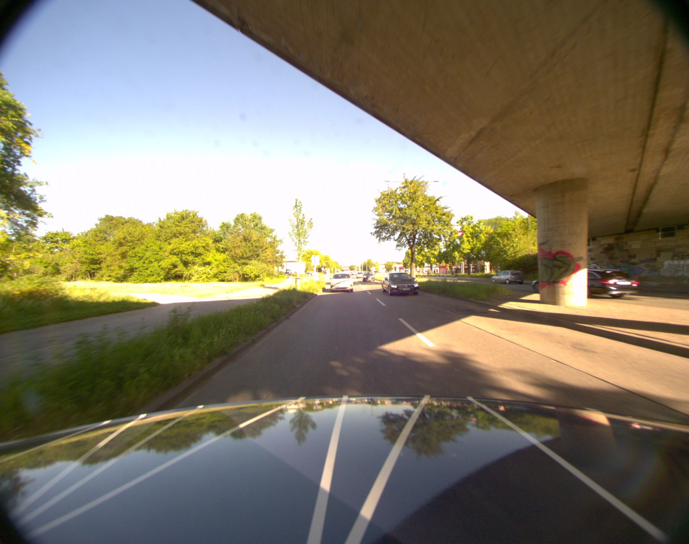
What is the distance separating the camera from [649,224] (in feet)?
55.9

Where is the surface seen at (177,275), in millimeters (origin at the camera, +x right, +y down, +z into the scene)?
(-24482, 123, 35179)

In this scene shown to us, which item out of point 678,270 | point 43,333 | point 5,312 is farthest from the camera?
point 678,270

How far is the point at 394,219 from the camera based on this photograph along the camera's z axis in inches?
990

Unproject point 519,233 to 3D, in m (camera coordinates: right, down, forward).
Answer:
(24.20, -5.69, 33.78)

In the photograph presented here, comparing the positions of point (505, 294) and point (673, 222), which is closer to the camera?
point (505, 294)

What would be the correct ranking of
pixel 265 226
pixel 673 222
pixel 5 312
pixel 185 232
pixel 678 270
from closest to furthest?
1. pixel 5 312
2. pixel 673 222
3. pixel 678 270
4. pixel 185 232
5. pixel 265 226

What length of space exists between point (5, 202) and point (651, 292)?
25.9 metres

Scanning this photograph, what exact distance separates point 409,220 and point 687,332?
18900 millimetres

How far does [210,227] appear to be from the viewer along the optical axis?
47.8 meters

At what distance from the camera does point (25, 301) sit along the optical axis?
299 inches

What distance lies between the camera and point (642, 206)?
12.7m

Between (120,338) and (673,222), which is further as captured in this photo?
(673,222)

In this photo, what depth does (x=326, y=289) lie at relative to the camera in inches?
951

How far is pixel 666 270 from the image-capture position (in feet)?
59.2

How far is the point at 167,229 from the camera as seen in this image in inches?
1463

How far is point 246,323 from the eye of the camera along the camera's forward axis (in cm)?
655

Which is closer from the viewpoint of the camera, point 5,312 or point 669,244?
point 5,312

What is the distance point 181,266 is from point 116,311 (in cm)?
2801

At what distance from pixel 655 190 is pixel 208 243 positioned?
41.7m

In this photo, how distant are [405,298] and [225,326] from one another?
1046 cm

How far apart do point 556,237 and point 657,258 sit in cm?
1949

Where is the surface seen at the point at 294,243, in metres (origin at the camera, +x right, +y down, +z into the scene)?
(-3.63, -2.22, 17.01)
